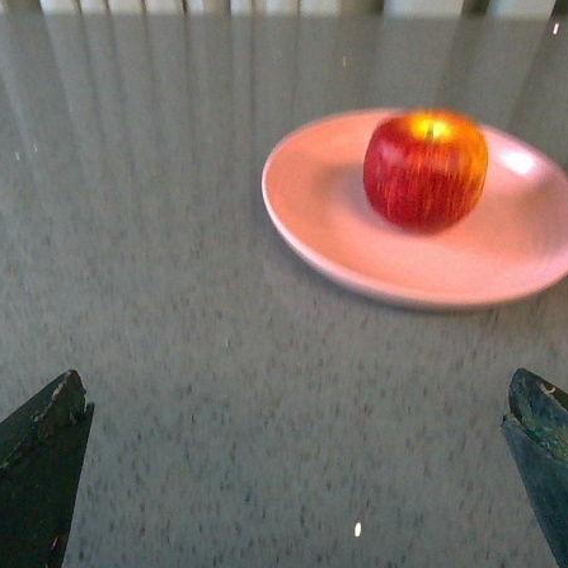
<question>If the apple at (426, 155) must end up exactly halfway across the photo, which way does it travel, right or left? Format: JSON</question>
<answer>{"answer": "left"}</answer>
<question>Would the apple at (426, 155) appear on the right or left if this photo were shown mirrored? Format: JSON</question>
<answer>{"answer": "left"}</answer>
